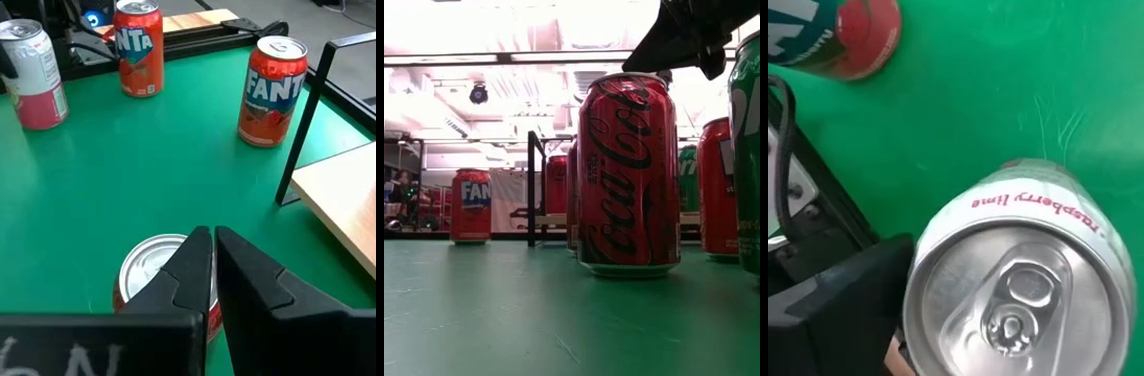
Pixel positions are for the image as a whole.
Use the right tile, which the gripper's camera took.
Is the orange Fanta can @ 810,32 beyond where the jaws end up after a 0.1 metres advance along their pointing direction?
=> No
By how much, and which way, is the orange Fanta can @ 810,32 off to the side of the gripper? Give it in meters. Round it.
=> Left 0.08 metres
